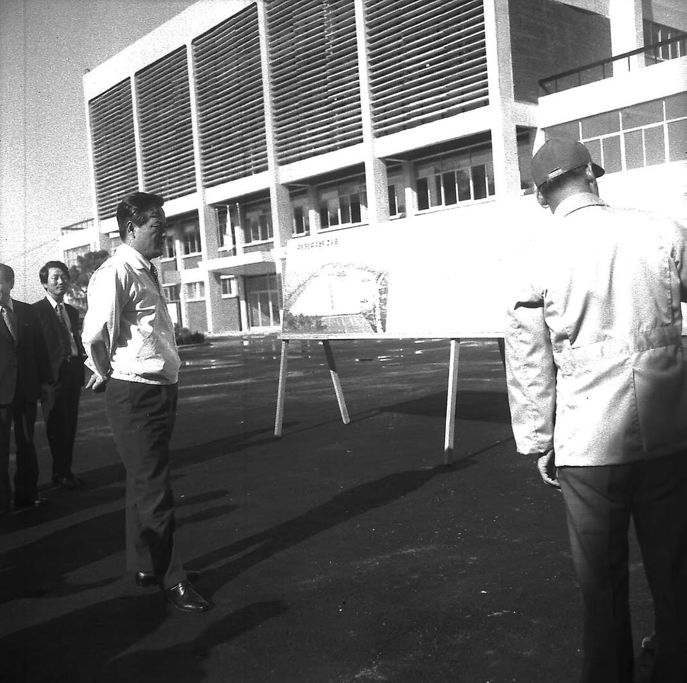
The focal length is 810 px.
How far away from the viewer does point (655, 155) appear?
28.7m

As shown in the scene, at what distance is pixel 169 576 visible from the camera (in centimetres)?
387

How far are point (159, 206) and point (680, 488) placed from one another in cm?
278

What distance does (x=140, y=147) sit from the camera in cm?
4831

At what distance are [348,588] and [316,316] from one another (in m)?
4.79

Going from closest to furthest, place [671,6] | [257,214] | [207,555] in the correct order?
[207,555] → [671,6] → [257,214]

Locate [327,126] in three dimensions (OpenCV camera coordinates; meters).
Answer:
(-0.74, -9.70, 36.50)

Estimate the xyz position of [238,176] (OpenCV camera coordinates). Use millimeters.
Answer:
(-5555, -8715, 42750)

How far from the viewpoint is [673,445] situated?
7.76ft

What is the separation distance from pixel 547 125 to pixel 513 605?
99.2 feet

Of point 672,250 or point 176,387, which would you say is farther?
point 176,387

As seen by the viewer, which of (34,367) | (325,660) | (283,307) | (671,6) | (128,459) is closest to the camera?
(325,660)

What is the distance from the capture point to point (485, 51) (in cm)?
2988

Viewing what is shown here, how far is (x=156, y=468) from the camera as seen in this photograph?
3.86 metres

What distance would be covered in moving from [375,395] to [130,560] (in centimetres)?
797

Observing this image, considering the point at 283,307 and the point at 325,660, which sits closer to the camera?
the point at 325,660

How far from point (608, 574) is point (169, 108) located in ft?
155

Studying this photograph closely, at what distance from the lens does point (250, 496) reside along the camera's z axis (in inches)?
237

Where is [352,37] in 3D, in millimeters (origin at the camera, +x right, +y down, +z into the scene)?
(367, -12878, 34219)

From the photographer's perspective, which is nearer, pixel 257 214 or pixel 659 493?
pixel 659 493

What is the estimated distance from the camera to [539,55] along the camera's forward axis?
3120 centimetres

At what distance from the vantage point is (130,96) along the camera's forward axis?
4884 cm

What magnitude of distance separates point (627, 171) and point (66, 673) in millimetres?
28437
